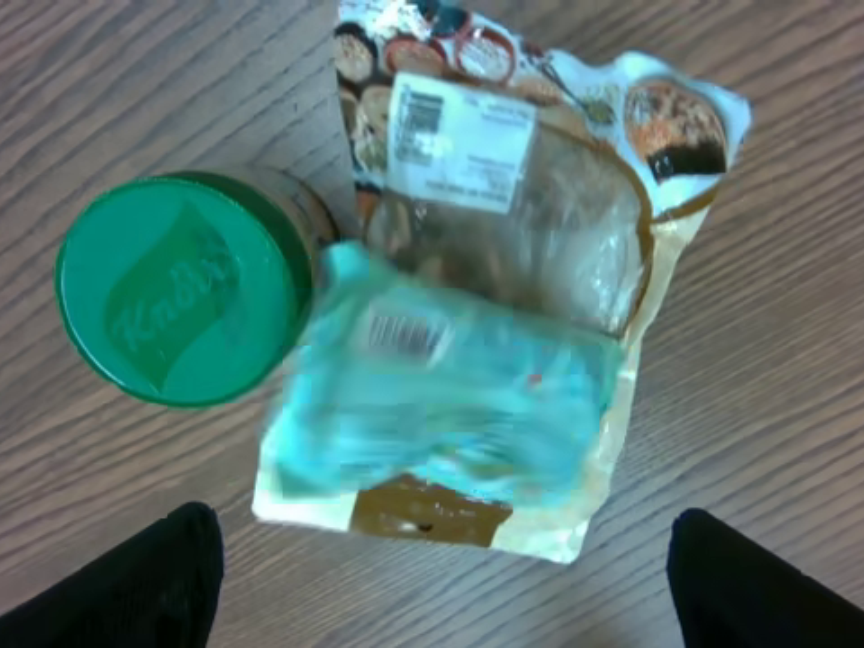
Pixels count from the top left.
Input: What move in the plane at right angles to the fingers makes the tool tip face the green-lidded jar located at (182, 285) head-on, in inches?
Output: Left: 2.9 inches, up: 0.5 inches.
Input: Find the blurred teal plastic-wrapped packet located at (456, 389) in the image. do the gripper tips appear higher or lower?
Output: Lower.
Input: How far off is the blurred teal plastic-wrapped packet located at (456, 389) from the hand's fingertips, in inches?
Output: 3.7 inches.
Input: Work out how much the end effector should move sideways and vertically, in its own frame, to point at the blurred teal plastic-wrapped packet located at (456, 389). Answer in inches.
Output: Right: 0.1 inches, down: 1.0 inches.
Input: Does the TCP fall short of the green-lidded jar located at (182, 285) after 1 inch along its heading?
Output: Yes.
